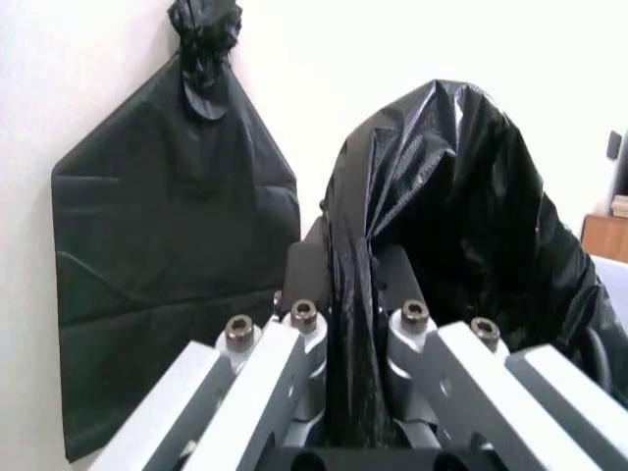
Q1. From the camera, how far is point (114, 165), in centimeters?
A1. The camera is 35.8 cm from point (114, 165).

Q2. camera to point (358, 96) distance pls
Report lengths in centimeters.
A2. Depth: 56.9 cm.

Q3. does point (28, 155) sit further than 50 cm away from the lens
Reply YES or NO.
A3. NO

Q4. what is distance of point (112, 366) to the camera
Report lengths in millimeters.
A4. The camera is 374 mm from point (112, 366).

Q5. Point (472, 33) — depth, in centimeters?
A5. Looks like 74.1 cm.

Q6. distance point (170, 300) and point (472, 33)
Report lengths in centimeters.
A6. 76.5 cm

